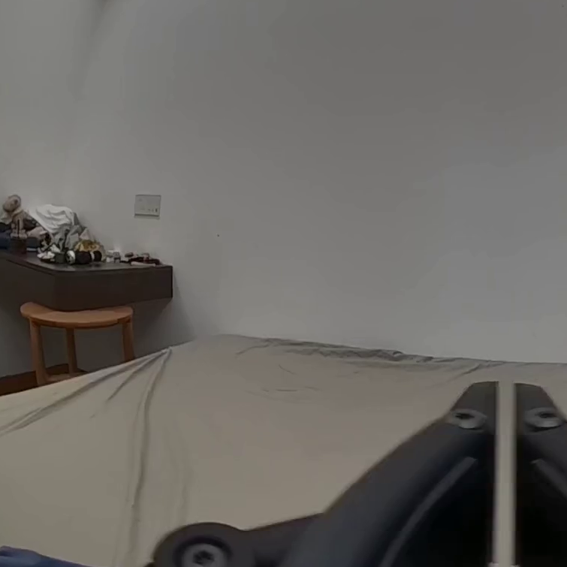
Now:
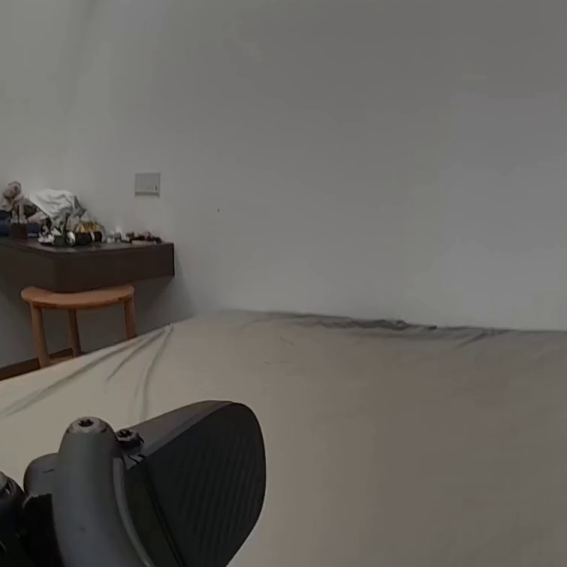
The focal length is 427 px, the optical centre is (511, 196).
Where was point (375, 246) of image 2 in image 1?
[373, 277]
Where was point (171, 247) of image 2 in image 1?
[170, 269]
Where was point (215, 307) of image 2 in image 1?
[213, 331]
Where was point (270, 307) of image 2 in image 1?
[267, 333]
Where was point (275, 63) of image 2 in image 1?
[277, 91]
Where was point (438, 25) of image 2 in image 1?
[439, 59]
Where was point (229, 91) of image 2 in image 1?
[231, 118]
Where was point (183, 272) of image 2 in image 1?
[181, 295]
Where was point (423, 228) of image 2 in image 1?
[421, 260]
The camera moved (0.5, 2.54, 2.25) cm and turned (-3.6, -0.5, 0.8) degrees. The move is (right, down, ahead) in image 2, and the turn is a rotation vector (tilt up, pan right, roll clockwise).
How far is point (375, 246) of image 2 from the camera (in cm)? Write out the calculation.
Same point in image 1: (373, 277)
Lens distortion: too large to triangulate
Depth by eye ≈ 142.3 cm
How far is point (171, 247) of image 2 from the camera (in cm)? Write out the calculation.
Same point in image 1: (170, 269)
Lens distortion: too large to triangulate
Depth by eye ≈ 140.5 cm
